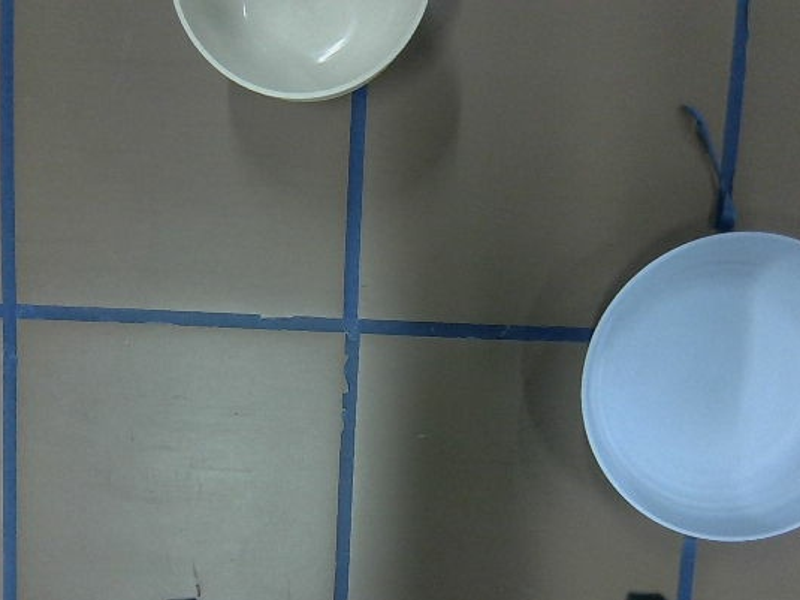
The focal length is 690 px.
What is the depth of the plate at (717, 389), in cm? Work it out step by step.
Real span ≈ 19.6 cm
Opposite edges: (704, 238), (704, 539)
Apparent span = 539 - 238 = 301 px
Distance = focal length × real span / apparent span = 690 × 19.6 / 301 = 44.9 cm
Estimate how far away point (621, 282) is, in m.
0.47
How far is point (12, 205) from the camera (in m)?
0.48
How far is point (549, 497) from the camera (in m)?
0.48
